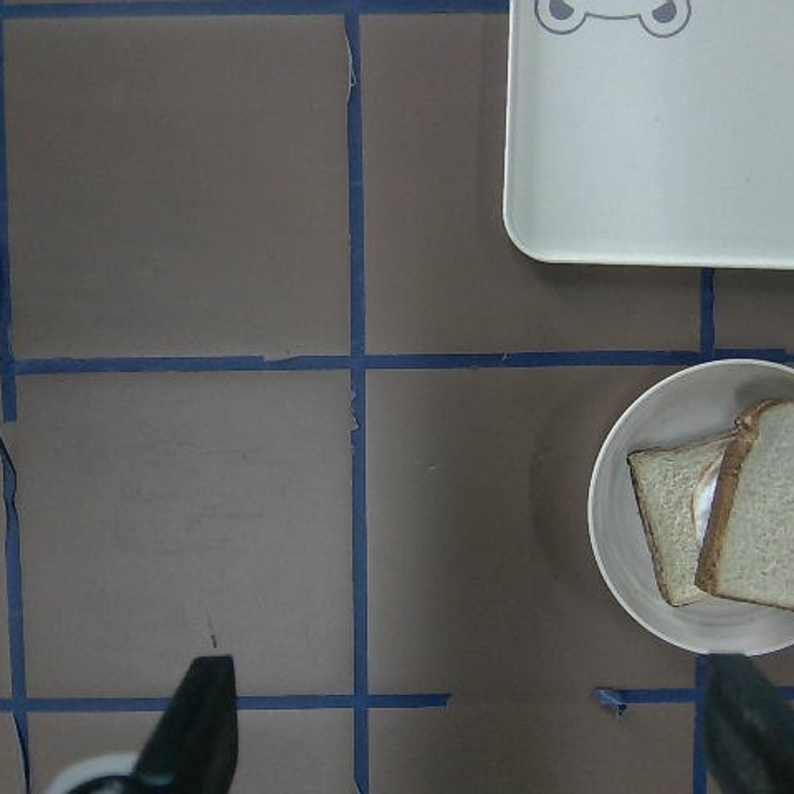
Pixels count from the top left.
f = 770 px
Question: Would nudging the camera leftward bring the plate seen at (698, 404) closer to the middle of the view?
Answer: no

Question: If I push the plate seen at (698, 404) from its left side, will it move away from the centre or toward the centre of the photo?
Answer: away from the centre

